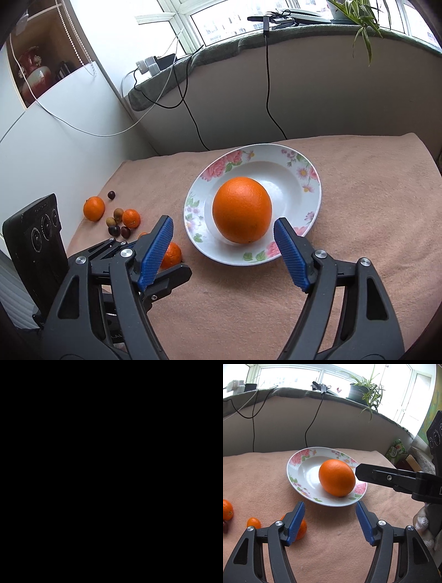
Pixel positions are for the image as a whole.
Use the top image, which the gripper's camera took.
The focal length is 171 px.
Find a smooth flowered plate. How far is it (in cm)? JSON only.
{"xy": [303, 166], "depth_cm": 20.1}
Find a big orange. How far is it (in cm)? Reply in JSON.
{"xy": [242, 209], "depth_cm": 15.7}
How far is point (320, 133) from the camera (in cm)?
38.5
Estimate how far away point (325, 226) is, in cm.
16.4
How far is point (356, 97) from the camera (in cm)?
27.9
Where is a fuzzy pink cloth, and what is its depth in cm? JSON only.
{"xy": [359, 221], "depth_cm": 14.6}
